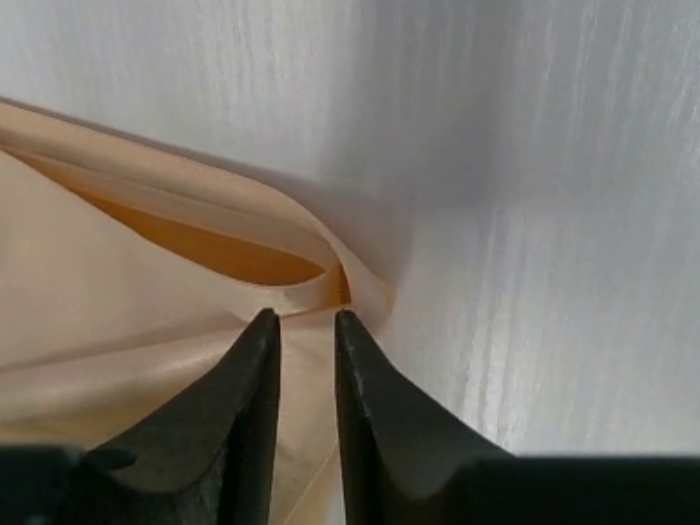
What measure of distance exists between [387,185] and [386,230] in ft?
0.041

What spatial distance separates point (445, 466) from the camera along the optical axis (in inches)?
2.84

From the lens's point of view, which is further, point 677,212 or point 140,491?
point 677,212

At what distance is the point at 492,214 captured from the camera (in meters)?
0.156

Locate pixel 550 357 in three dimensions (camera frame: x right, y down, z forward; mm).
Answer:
(48, 23, 175)

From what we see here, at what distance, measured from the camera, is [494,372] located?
7.22 inches

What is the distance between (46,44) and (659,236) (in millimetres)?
145

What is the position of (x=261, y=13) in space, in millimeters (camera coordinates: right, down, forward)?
(-18, -51, 143)

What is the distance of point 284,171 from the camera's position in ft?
0.542

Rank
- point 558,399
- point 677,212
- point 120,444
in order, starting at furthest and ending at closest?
point 558,399 > point 677,212 > point 120,444

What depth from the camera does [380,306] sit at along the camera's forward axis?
18.0 centimetres

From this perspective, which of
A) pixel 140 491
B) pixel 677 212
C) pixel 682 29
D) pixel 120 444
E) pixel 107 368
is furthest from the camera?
pixel 107 368

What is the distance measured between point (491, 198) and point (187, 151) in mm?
73

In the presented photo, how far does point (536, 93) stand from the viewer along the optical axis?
0.451 ft

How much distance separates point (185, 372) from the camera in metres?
0.221

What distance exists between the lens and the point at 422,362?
189 millimetres

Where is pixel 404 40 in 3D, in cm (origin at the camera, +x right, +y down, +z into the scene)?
(1.1, -4.4, 13.8)

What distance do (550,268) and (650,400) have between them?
44 mm

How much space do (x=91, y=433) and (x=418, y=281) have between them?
152 millimetres

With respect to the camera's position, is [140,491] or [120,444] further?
[120,444]

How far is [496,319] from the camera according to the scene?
0.568 feet

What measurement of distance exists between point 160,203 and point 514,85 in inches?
3.74

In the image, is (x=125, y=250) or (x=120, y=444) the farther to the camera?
(x=125, y=250)
